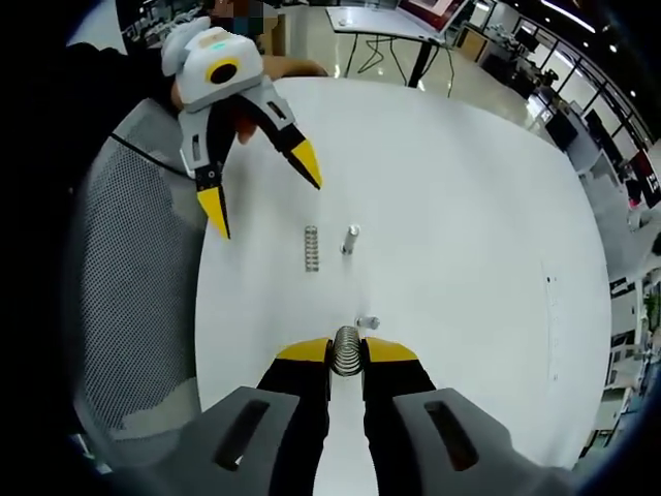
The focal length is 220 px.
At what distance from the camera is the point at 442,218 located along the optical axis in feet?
0.953

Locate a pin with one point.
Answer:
[365,323]

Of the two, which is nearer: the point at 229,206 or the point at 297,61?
the point at 229,206

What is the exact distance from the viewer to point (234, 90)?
14.0 cm

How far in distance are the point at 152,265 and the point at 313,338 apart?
21.8 centimetres

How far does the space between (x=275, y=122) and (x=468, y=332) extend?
0.327 metres

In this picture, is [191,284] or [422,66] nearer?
[191,284]

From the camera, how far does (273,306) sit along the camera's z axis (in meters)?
0.229

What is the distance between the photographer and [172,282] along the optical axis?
0.743 feet

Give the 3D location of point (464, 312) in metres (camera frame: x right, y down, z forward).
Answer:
(0.163, 0.088, 0.244)

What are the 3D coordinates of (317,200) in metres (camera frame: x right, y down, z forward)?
(-0.028, -0.058, 0.281)

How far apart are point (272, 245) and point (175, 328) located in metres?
0.181

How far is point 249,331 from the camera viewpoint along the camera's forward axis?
216 mm

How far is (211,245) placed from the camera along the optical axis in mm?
247

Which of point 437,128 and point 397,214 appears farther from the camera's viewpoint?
point 437,128

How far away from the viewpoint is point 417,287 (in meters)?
0.252

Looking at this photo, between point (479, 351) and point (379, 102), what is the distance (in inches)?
18.74

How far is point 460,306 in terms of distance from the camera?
0.247 metres
